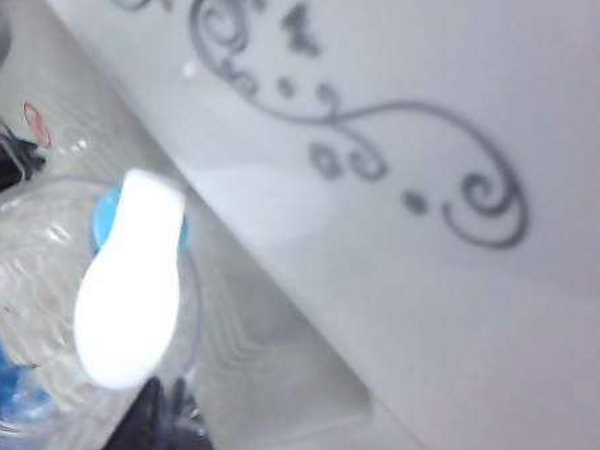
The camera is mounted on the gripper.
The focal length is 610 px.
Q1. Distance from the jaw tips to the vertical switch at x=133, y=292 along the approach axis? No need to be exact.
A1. 27 mm

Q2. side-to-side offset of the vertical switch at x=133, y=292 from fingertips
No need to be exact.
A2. left 9 mm

